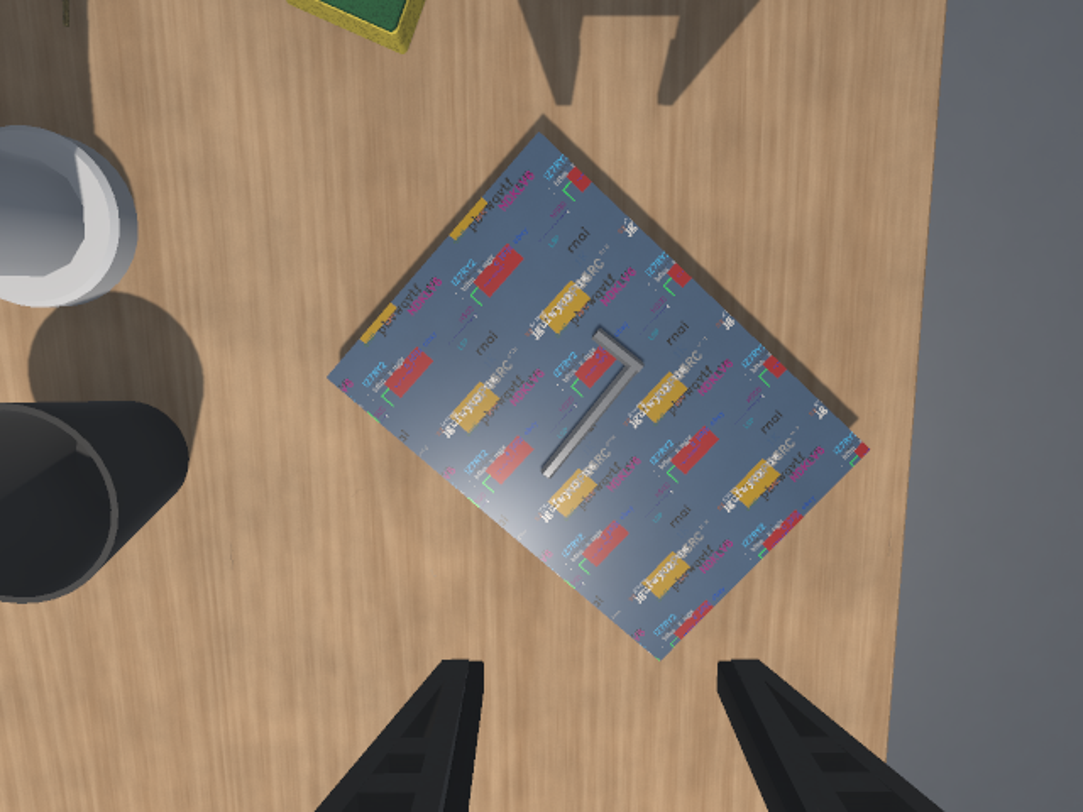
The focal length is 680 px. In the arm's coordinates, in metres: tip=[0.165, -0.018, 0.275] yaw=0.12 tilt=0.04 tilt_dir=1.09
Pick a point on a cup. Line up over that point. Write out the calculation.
Cup: at (73, 493)
Where the gripper would land: (547, 408)
Error right in the image ≈ -0.260 m
Error up in the image ≈ -0.048 m
Image right, in the arm's axes = (cos(yaw), sin(yaw)) = (cos(0.12), sin(0.12)) = (0.993, 0.120)
Image up, in the arm's axes = (-sin(yaw), cos(yaw)) = (-0.120, 0.993)
Move = error right × image right + error up × image up = -0.260 × (0.993, 0.120) + (-0.048) × (-0.120, 0.993) = (-0.252, -0.079) m
Target = tip + move = (0.165, -0.018) + (-0.252, -0.079) = (-0.087, -0.097) m
Distance to move = √((-0.252)² + (-0.079)²) = 0.264 m
Lined up before moving (within 0.02 m)? 0.264 ≥ 0.02, so no
